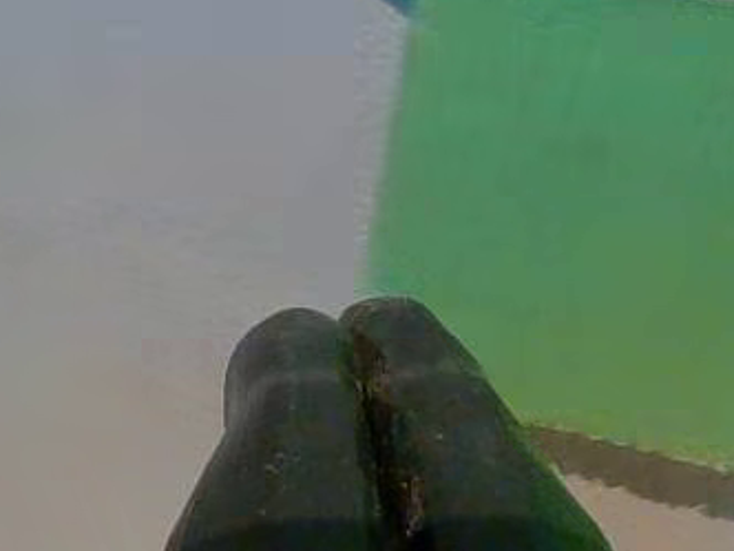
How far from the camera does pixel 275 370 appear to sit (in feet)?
0.255

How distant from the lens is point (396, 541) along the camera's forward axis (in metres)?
0.065

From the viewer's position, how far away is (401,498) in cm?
6.6

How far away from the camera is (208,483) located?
6.6 cm

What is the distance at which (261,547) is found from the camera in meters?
0.059

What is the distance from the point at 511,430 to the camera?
0.238ft

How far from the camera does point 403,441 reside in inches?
2.73
